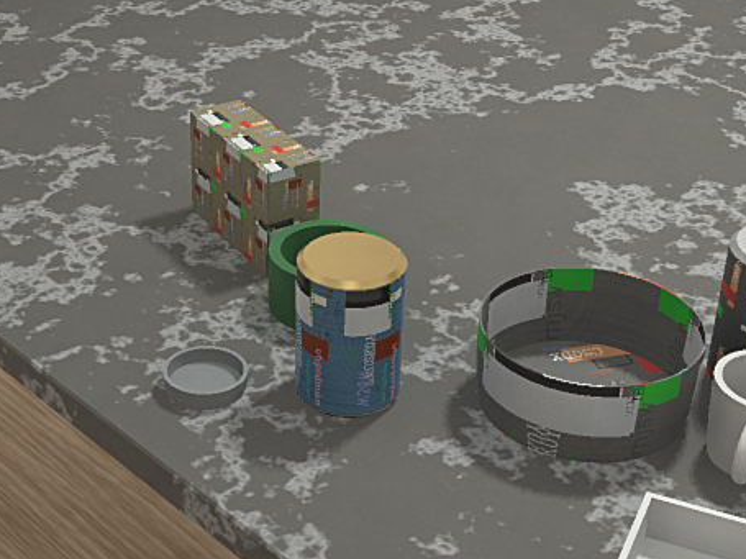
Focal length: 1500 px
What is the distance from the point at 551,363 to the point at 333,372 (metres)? approx. 0.178m
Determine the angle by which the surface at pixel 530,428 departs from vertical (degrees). approx. 5 deg
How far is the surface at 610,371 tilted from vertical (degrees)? approx. 90 deg
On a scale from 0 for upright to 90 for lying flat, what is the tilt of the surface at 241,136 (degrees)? approx. 90 deg
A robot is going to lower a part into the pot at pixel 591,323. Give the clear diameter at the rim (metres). approx. 0.148m
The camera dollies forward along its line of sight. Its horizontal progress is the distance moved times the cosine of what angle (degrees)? approx. 31 deg
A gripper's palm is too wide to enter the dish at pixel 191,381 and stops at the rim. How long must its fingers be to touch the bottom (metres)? approx. 0.011m
